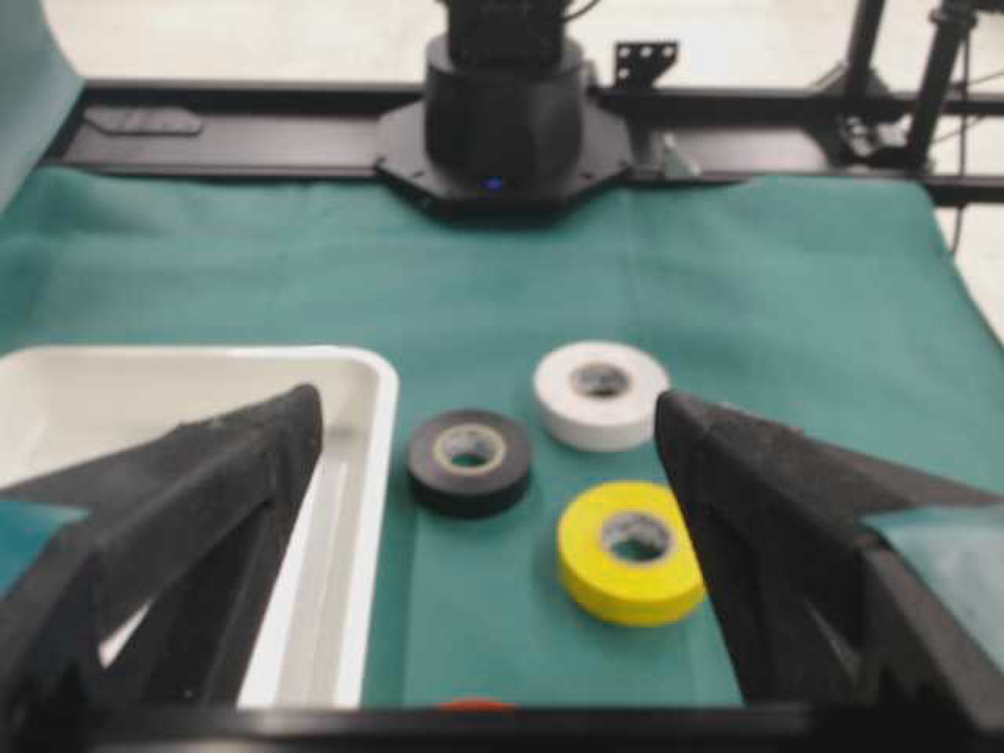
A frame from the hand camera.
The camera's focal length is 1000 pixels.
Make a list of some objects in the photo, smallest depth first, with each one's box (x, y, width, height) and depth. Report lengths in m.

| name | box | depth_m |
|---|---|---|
| yellow tape roll | [557, 482, 149, 144] | 0.498 |
| black tape roll | [408, 409, 124, 109] | 0.547 |
| white plastic tray | [0, 347, 398, 361] | 0.559 |
| white tape roll | [533, 342, 137, 110] | 0.592 |

